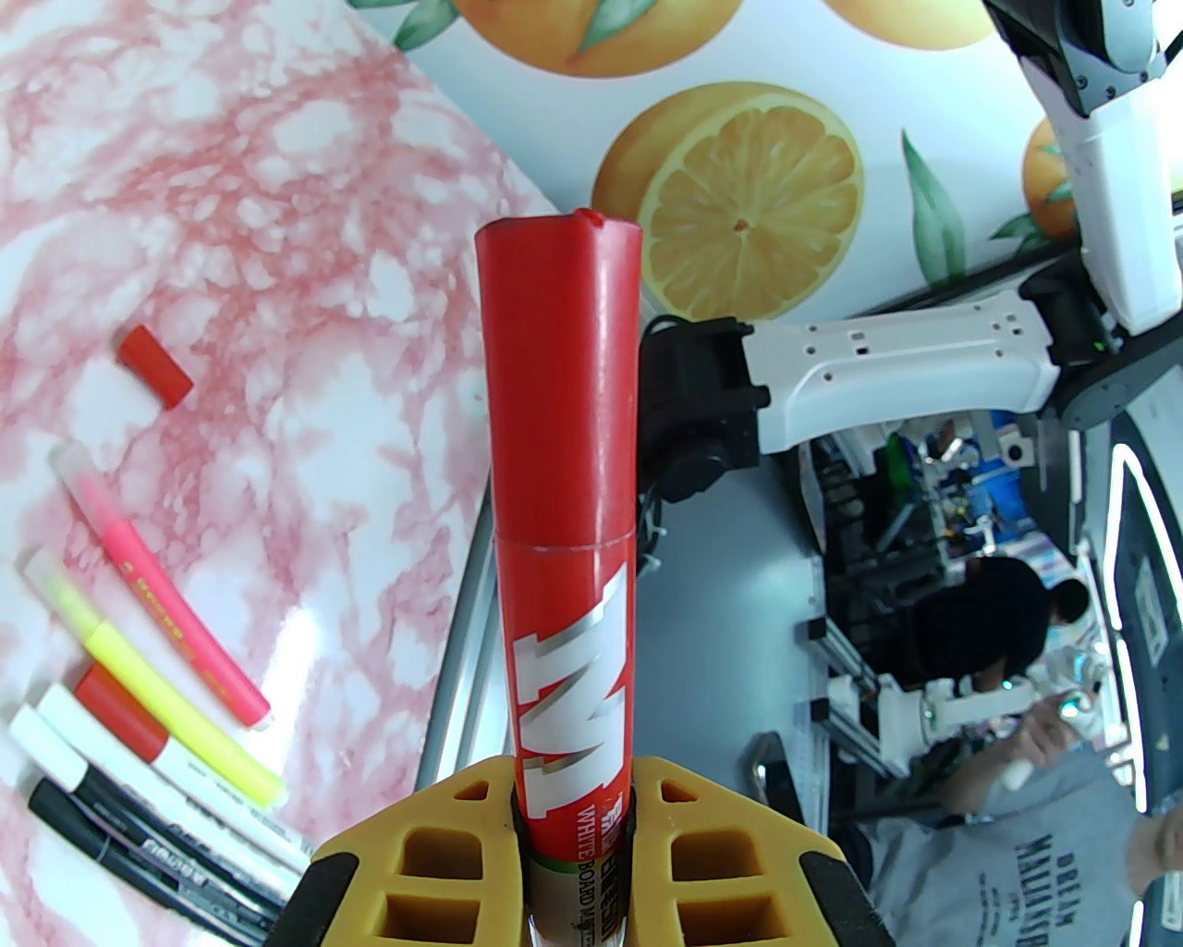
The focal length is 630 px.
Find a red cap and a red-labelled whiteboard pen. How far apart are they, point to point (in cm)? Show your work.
Red cap: pixel (96, 692), depth ~ 15.2 cm
Red-labelled whiteboard pen: pixel (560, 281), depth ~ 5.2 cm
Difference across the image ~ 18.6 cm
Depth difference = 15.2 - 5.2 = 10.0 cm
Straight-line distance = sqrt(difference across the image**2 + depth difference**2) = sqrt(18.6**2 + 10.0**2) = 21.1 cm
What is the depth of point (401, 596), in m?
0.293
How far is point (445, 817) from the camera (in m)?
0.070
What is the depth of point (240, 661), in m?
0.216
